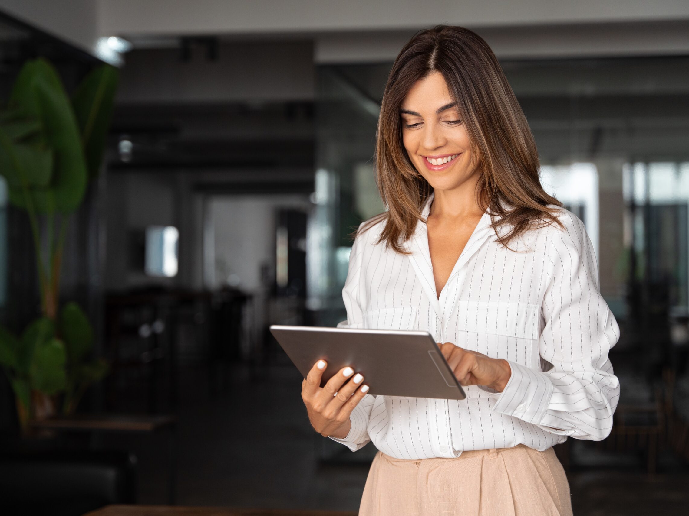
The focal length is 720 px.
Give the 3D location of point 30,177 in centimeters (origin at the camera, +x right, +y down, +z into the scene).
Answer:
(-143, -37, 326)

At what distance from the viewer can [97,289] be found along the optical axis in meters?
4.43

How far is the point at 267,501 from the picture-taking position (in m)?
3.91

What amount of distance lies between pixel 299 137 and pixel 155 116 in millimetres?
1664

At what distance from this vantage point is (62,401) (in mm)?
4108

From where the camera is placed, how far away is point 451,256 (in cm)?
126

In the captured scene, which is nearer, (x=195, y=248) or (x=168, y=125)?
(x=168, y=125)

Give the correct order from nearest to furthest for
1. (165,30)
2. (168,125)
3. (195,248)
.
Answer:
(165,30) < (168,125) < (195,248)

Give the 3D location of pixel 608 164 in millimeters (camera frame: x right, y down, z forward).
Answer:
(1683, -598, 4608)

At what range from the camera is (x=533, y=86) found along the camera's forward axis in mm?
4581

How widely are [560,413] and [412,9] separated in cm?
355

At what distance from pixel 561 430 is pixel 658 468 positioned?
389 centimetres

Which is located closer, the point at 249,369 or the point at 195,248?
the point at 249,369

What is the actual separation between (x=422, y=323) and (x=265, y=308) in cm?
1223

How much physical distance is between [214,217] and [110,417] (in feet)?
31.2

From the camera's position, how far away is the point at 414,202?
53.0 inches

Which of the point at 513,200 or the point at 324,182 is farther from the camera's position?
the point at 324,182

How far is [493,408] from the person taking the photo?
1053 mm

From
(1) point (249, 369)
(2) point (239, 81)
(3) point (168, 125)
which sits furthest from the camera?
(1) point (249, 369)

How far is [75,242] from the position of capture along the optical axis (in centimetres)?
429

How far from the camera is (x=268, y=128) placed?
8.16 metres

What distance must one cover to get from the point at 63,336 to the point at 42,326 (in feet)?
0.90

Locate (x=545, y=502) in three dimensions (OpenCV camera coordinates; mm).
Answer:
(310, 378, 1115)
